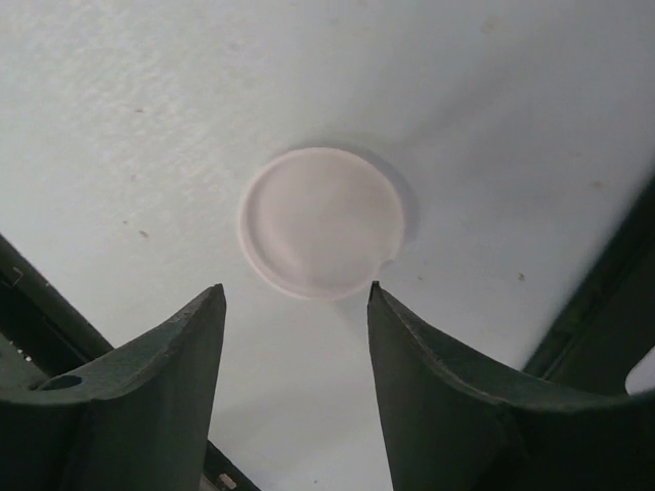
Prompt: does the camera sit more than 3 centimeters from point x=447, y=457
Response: Yes

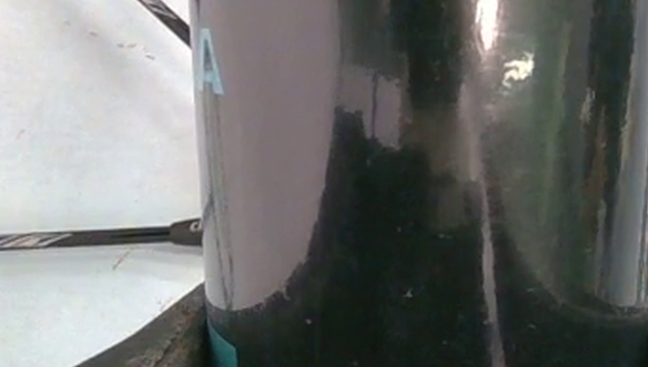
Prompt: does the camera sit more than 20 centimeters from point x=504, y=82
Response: No

